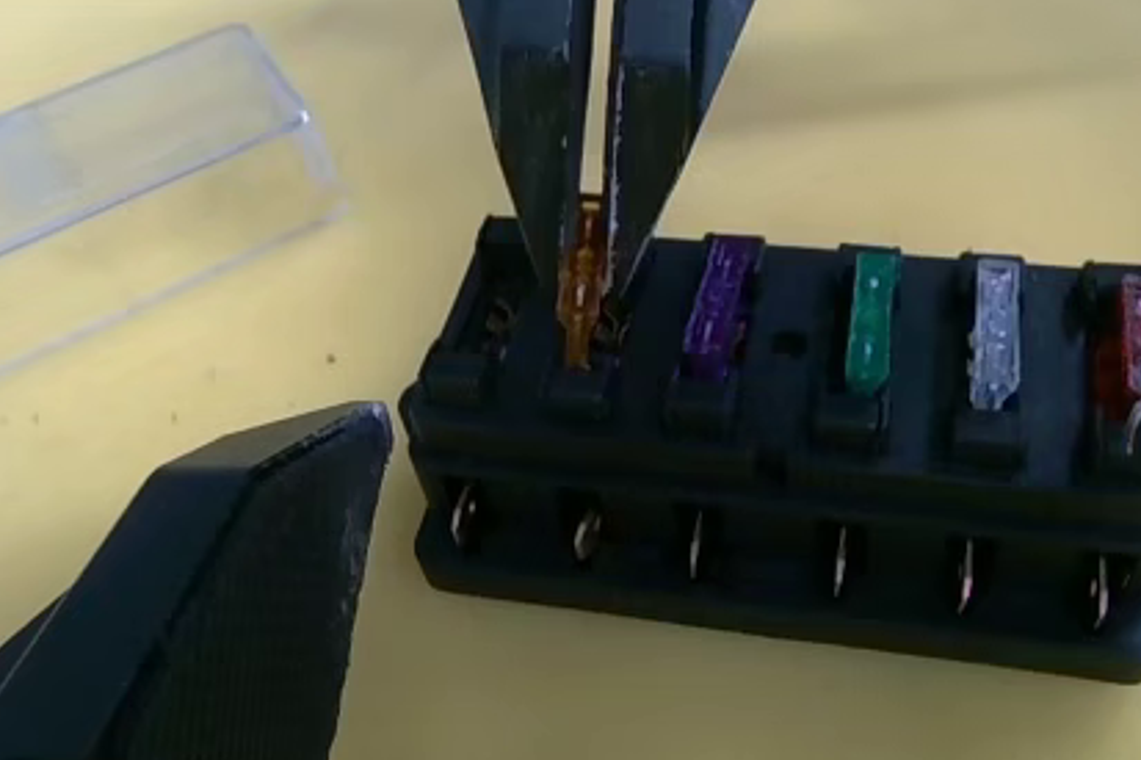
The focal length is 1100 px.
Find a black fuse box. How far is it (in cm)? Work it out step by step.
Position in the image: (772, 498)
Opposite edges: (774, 633), (803, 250)
Span in pixels = sqrt((803 - 774)**2 + (633 - 250)**2) = 384 px
True span ~ 5.1 cm
Depth = focal length * true span / span in pixels = 1100 * 5.1 / 384 = 14.6 cm
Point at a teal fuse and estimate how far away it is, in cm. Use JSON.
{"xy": [874, 269], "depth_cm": 14.1}
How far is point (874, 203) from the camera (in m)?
0.198
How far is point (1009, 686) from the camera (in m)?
0.141
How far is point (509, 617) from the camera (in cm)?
15.1
